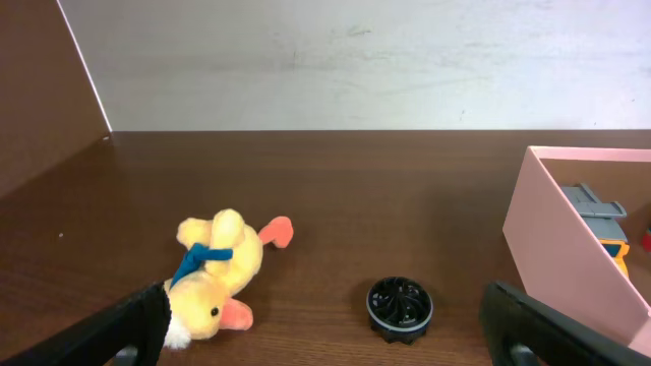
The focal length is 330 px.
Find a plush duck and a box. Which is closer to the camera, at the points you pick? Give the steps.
Plush duck: pixel (222, 242), depth ≈ 27.1 cm
Box: pixel (573, 278), depth ≈ 21.8 cm
Depths: 21.8 < 27.1
Answer: box
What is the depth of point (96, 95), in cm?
65.0
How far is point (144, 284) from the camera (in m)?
0.327
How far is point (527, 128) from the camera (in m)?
0.581
